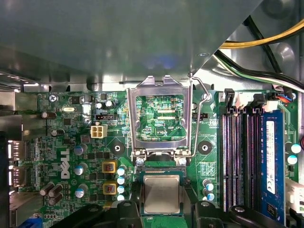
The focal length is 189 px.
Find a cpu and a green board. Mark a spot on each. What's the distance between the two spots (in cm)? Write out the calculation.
Cpu: pixel (161, 193), depth ≈ 15.6 cm
Green board: pixel (72, 143), depth ≈ 16.4 cm
Gap in the image plane ≈ 8.8 cm
Depth gap = 16.4 − 15.6 = 0.8 cm
Total distance = √(gap in the image plane² + depth gap²) = √(8.8² + 0.8²) = 8.8 cm
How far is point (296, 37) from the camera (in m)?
0.17
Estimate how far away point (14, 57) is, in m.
0.10
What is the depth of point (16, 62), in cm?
10.6
